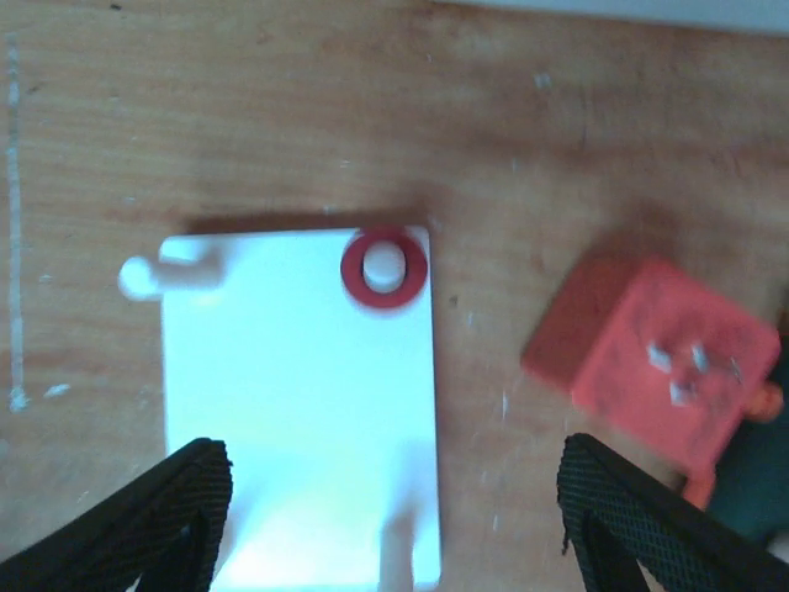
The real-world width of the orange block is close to 0.058 m.
